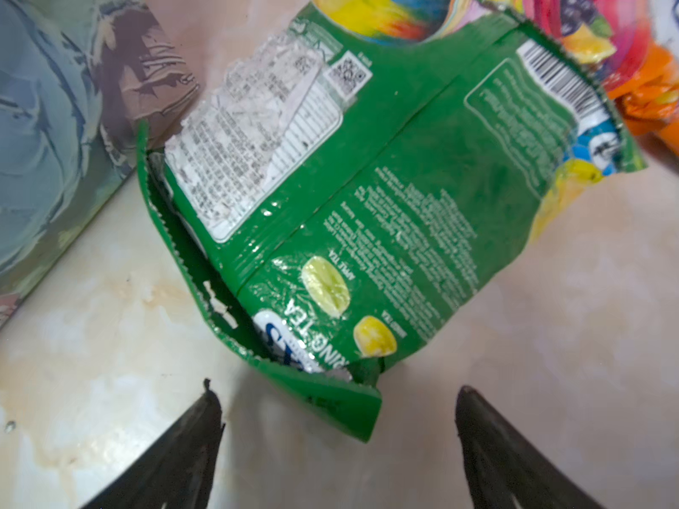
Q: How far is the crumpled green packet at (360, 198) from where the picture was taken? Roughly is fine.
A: 9 centimeters
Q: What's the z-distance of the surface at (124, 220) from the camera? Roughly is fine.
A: 12 centimeters
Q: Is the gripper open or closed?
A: The gripper is open, with a gap between its two dark fingers.
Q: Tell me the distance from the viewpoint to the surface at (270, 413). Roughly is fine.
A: 11 centimeters
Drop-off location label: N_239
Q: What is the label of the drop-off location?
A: The drop-off location label is N_239.
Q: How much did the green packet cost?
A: I can't tell the price of the green packet from this photo.
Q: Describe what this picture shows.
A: A crumpled green packet with white print lies on a pale surface in front of two dark gripper fingers, with other colourful packaging at the top right and a blue-grey and brown patterned item at the left.
